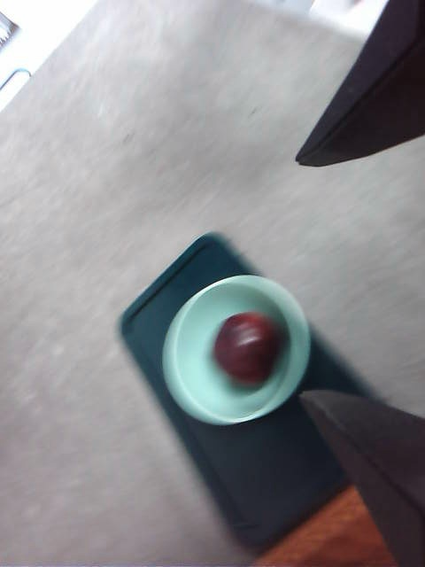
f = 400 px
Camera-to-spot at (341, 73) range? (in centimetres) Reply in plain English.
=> Along the camera's viewing axis, the spot at (341, 73) is 44.2 cm out.
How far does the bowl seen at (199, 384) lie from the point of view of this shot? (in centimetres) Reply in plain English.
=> The camera depth at the bowl seen at (199, 384) is 36.5 cm.
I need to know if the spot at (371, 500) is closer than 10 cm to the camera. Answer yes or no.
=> Yes
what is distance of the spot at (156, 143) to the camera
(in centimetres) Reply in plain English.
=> The spot at (156, 143) appears at a camera distance of 54.8 cm.
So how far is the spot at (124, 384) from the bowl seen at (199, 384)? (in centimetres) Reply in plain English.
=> Measured point to point, the spot at (124, 384) and the bowl seen at (199, 384) are 12.0 cm apart.
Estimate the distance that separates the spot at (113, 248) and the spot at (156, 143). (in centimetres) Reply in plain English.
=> The distance of the spot at (113, 248) from the spot at (156, 143) is about 15.5 cm.
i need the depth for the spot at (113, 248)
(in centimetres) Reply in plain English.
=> The camera's distance to the spot at (113, 248) comes out to 52.1 cm.
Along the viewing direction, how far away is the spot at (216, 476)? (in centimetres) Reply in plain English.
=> The photo places the spot at (216, 476) at a depth of 36.4 cm.
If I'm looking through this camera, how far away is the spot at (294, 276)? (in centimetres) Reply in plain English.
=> In camera coordinates, the spot at (294, 276) has a depth of 39.4 cm.
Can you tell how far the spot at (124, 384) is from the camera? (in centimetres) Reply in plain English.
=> Measured from the camera, the spot at (124, 384) is 44.5 cm away.
